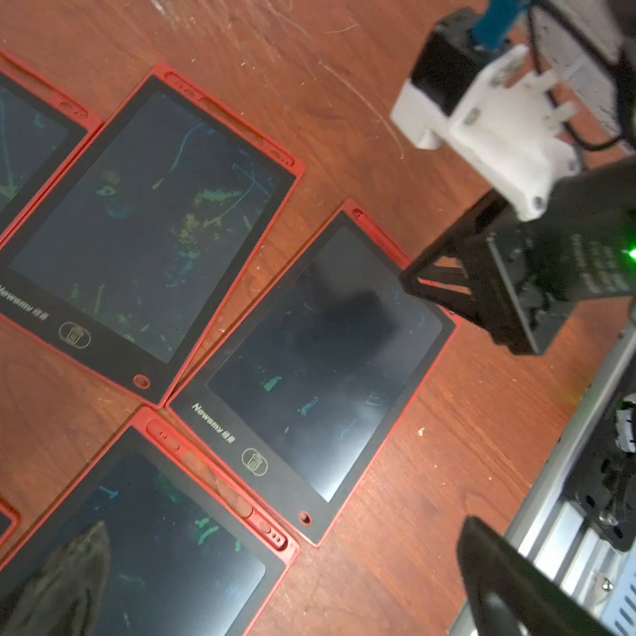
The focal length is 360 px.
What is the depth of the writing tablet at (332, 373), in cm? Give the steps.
Physical size ≈ 13.8 cm
Endpoints: (254, 305), (391, 425)
Size in pixels = √((391 − 254)² + (425 − 305)²) = 182 px
Distance from the camera = focal length × physical size / size in pixels = 360 × 13.8 / 182 = 27.3 cm
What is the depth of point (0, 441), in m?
0.22
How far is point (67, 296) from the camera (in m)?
0.24
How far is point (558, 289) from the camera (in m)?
0.17
